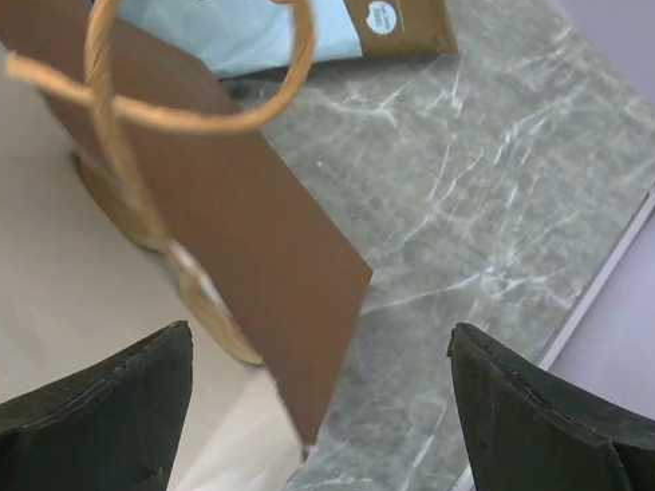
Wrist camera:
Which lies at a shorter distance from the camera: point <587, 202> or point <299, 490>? Point <299, 490>
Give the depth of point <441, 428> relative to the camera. 45.2 cm
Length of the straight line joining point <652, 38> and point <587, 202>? 15.3 cm
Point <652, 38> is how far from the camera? 46.6 cm
